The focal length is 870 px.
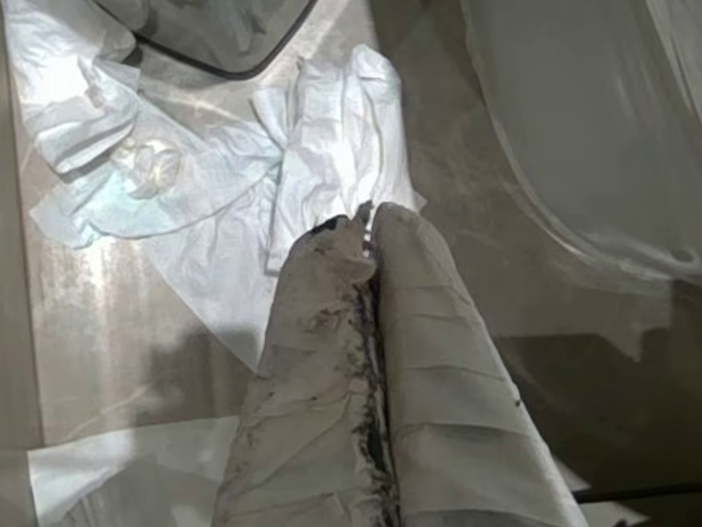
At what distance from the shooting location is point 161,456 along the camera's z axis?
610 mm

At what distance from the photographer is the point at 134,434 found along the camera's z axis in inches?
24.40

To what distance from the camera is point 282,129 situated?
622 millimetres

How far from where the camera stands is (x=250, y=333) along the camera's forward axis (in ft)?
2.054

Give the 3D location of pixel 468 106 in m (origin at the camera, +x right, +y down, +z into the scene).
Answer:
(0.082, -0.112, 0.640)

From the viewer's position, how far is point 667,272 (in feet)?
2.027

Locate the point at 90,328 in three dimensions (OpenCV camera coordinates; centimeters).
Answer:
(-19.0, 4.7, 62.1)

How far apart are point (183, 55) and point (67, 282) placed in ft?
0.604

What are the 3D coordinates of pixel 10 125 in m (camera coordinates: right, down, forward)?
(-0.243, -0.098, 0.607)

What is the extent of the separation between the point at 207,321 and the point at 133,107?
159 millimetres

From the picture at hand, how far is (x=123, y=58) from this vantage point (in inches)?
24.22

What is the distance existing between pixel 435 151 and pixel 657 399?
0.231 metres

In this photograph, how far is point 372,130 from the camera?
628 millimetres

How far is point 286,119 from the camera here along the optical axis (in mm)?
623

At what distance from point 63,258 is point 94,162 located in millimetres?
74

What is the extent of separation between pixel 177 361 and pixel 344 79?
23.5cm

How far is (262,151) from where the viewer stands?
0.619 m

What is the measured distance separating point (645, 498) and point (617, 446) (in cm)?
4.0
